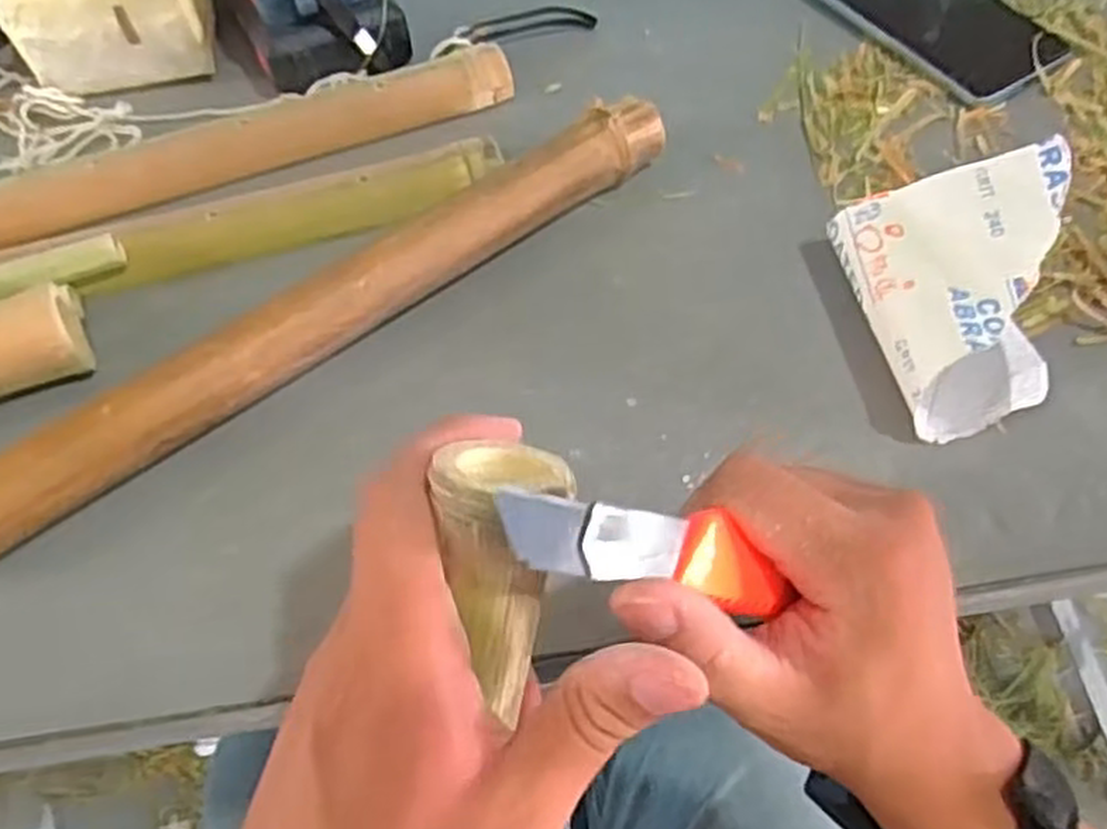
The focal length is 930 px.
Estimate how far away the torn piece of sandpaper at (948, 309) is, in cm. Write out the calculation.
Opposite edges: (942, 172), (1026, 410)
Real span ~ 10.1 cm
Apparent span = sqrt((1026 - 942)**2 + (410 - 172)**2) = 252 px
Depth = focal length * real span / apparent span = 930 * 10.1 / 252 = 37.3 cm
